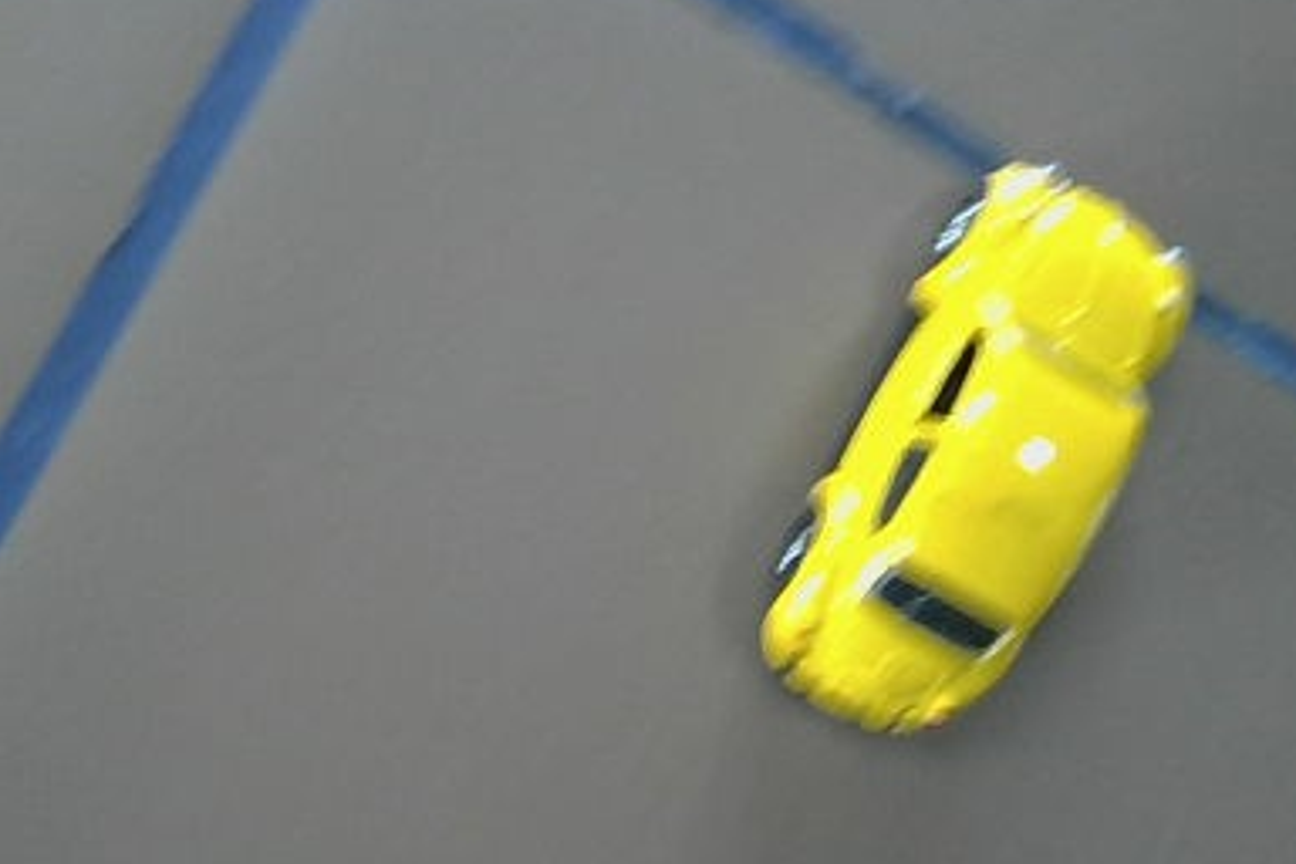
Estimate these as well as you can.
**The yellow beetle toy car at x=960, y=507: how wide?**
4.8 cm

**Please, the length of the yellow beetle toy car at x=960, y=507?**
11.0 cm

